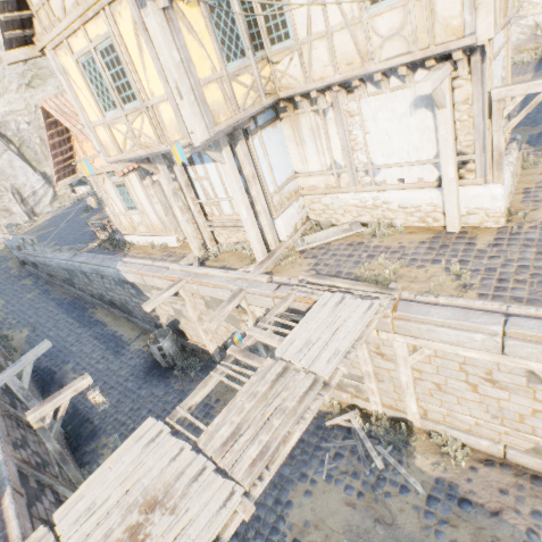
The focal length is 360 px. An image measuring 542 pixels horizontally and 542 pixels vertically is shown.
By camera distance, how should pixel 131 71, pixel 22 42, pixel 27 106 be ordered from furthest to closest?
pixel 27 106 > pixel 22 42 > pixel 131 71

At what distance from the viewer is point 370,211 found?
1033 centimetres

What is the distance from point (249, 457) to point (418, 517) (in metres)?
4.22

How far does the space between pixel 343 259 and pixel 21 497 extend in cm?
846

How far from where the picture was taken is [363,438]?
8.85 metres

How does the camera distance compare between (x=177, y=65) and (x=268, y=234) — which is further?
(x=268, y=234)

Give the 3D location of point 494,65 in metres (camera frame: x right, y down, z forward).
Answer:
(4.72, -4.39, 8.04)

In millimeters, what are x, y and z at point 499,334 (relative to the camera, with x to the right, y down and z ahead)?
(3697, 1024, 6364)

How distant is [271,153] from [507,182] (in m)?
5.69

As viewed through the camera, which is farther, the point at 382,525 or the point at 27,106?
the point at 27,106

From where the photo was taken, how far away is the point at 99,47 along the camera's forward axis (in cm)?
730

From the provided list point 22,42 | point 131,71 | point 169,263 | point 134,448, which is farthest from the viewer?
point 169,263

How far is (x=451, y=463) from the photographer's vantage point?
26.2ft

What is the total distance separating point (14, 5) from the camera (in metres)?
7.35

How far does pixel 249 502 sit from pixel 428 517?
173 inches

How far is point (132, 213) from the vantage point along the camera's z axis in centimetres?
1429

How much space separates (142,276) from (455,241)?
9.51m

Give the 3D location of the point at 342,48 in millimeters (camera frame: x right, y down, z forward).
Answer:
(1519, -4820, 7837)

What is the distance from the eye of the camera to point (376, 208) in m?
10.2

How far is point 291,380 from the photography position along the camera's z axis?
21.2 ft

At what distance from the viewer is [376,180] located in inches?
390

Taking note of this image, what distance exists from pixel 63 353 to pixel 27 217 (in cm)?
3248

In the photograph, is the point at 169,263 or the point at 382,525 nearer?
the point at 382,525
